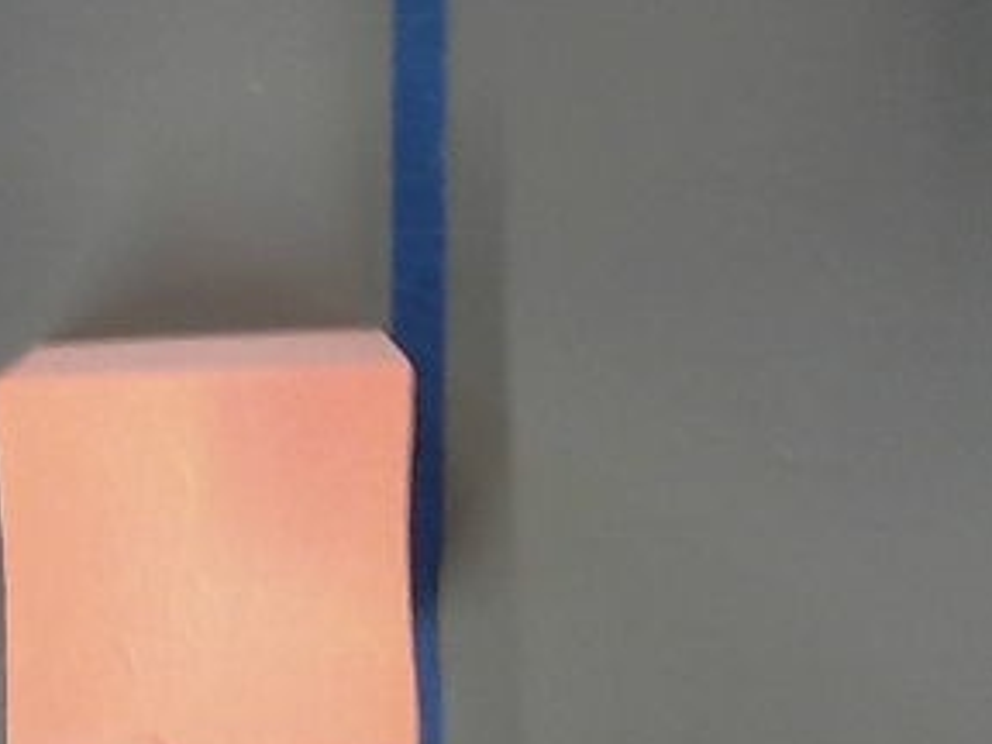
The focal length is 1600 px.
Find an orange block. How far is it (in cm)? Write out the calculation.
Location: (201, 487)
Edge pixels: (5, 566), (408, 546)
Size in the image = √((408 - 5)² + (566 - 546)²) = 403 px
Actual size ≈ 5.8 cm
Depth = focal length · actual size / size in the image = 1600 · 5.8 / 403 = 23.0 cm
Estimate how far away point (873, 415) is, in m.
0.293
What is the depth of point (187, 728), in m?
0.233
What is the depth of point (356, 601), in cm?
23.1
